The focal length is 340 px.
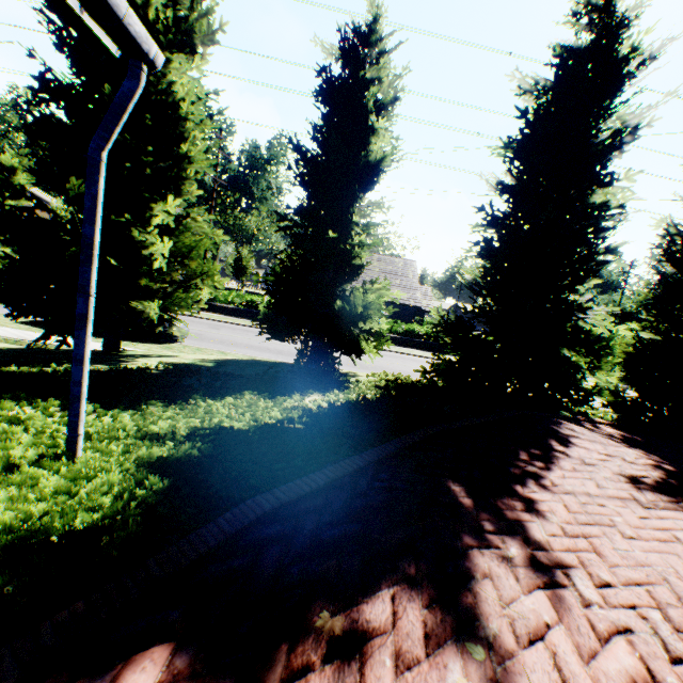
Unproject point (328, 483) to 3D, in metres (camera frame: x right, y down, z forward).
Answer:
(-0.12, 1.27, 3.03)

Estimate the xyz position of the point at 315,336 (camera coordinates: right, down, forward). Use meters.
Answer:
(-0.73, -0.13, 9.59)

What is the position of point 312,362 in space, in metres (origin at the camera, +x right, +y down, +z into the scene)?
(-0.77, 0.55, 9.02)

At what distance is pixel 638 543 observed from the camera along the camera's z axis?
300cm

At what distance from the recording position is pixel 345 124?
841 centimetres

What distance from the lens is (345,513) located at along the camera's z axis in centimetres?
269

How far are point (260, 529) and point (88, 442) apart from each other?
2.08 meters

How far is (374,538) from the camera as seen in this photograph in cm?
248

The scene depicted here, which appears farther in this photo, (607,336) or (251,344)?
(251,344)

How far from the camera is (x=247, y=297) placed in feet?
86.9

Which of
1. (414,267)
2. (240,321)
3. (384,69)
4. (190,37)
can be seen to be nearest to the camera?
(384,69)

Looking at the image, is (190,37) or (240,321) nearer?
(190,37)

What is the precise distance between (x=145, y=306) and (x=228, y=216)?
258 feet

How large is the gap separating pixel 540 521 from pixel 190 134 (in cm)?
1028

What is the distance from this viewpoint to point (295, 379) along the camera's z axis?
809 cm

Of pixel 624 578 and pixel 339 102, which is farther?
pixel 339 102

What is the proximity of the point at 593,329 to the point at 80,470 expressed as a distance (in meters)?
10.0

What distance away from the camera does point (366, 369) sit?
1644 cm

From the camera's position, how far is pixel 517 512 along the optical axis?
10.3 ft

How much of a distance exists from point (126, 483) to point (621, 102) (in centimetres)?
1156

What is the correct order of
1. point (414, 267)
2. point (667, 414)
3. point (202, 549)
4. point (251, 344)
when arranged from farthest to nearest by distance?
point (414, 267)
point (251, 344)
point (667, 414)
point (202, 549)

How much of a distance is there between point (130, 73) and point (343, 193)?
6371 millimetres

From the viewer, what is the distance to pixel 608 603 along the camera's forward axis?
7.35 ft
